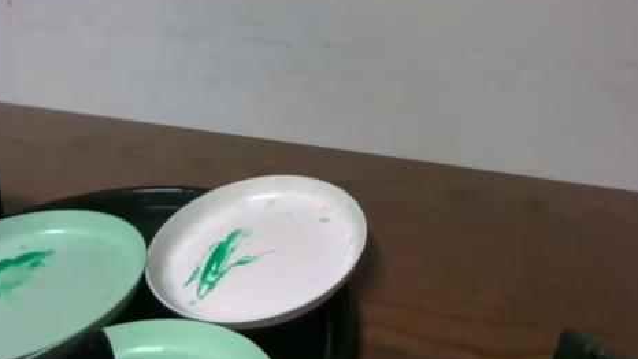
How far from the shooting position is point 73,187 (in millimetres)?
517

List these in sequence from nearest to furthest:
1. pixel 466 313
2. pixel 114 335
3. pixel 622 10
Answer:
1. pixel 114 335
2. pixel 466 313
3. pixel 622 10

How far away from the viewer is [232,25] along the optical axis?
60.3cm

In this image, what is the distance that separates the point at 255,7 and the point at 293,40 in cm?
6.3

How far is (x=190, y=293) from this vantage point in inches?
13.66

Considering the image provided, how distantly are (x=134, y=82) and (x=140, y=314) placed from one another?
454mm

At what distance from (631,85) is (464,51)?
19.3 centimetres

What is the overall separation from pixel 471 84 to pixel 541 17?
103 mm

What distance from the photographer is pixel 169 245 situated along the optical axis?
0.387m

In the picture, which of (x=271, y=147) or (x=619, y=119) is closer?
(x=619, y=119)

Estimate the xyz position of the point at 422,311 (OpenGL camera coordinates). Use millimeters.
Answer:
(84, -107, -354)

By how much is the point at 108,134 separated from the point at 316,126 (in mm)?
309

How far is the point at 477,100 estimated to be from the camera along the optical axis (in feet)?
1.843

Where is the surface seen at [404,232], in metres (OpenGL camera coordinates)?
(0.089, -0.055, -0.459)

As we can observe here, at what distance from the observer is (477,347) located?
1.053 feet

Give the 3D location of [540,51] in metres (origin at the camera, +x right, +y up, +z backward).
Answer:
(0.258, 0.149, -0.520)

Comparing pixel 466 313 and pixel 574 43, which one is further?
pixel 574 43

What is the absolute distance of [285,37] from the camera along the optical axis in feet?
1.939

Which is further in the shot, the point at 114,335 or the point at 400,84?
the point at 400,84

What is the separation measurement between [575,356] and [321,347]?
24.7 cm

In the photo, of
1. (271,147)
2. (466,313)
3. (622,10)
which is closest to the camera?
(466,313)

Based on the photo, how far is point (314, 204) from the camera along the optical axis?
421 mm

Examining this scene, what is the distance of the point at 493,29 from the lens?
0.523 meters
